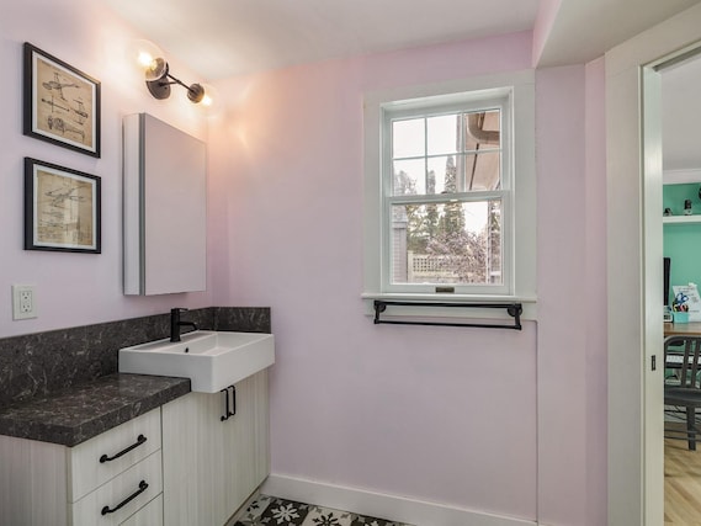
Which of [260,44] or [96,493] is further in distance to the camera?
[260,44]

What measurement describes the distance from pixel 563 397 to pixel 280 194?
6.00 feet

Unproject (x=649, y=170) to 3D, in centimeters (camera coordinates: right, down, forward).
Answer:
(125, -39, 154)

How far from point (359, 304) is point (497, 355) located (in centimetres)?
75

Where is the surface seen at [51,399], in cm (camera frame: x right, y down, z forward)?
(-106, 48, 128)

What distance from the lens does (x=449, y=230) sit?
6.57ft

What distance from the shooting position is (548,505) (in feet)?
5.87

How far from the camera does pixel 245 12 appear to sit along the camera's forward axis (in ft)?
5.52

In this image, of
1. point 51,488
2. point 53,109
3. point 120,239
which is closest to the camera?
point 51,488

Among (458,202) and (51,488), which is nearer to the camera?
(51,488)

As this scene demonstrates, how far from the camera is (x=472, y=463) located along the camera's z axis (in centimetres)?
189

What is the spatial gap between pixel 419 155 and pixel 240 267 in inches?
49.2

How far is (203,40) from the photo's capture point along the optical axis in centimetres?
188

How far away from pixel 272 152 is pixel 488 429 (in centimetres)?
193

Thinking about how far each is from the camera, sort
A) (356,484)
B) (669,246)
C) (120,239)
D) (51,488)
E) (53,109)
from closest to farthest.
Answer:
(51,488) → (53,109) → (120,239) → (356,484) → (669,246)

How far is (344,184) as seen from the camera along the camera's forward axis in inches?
80.7

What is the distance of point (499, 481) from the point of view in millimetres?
1857

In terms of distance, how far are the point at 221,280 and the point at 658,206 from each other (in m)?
2.25

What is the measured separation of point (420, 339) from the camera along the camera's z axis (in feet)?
6.41

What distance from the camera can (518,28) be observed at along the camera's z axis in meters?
1.79

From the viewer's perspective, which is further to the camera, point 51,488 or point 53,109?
point 53,109

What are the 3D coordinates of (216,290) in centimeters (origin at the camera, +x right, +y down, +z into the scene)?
(-84, 17, 227)

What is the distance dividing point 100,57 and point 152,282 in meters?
1.01
